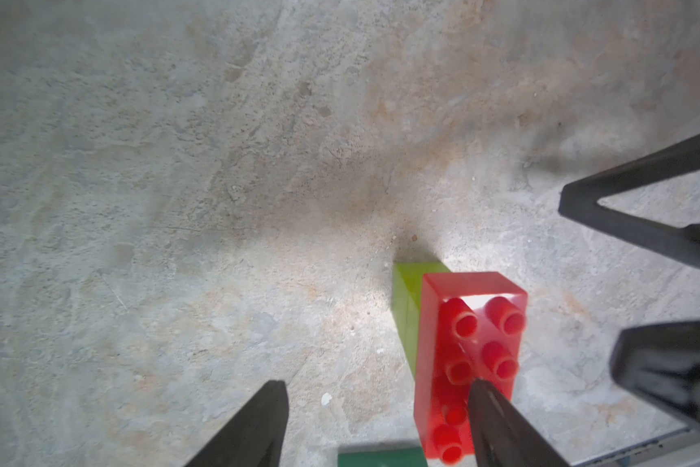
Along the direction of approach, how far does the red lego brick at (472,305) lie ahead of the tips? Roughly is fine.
1 cm.

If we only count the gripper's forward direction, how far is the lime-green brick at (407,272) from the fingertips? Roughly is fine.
6 cm.

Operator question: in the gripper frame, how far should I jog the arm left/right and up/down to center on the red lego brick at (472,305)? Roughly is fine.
Right by 3 cm, then up by 3 cm.

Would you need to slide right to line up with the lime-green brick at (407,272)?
Yes.

